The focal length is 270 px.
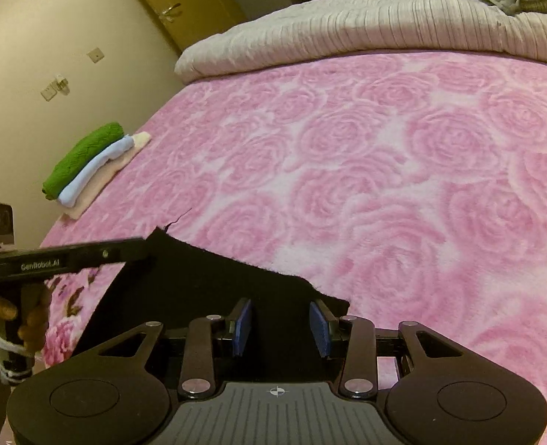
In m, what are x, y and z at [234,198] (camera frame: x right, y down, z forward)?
(-0.051, -0.031, 0.359)

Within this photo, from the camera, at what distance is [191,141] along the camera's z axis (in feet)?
1.91

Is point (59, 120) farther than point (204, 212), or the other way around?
point (59, 120)

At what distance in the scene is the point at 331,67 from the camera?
1.715ft

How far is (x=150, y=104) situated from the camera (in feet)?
5.41

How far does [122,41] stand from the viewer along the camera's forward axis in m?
1.36

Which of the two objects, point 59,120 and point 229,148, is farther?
point 59,120

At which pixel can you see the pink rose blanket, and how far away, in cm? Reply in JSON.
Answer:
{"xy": [389, 161], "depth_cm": 28.5}

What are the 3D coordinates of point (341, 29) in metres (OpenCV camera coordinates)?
(0.147, -0.425, 0.492)

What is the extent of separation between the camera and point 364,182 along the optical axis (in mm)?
279

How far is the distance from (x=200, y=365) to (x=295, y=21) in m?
0.76

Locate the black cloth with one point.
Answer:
(211,291)

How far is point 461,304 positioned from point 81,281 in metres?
0.53

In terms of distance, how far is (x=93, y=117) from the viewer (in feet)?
4.55

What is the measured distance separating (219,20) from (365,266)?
2.23 meters

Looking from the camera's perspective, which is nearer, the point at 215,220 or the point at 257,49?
the point at 215,220

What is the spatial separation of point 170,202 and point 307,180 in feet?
0.77

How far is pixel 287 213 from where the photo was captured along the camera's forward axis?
29.8 centimetres

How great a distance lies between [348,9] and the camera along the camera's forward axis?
1.632ft
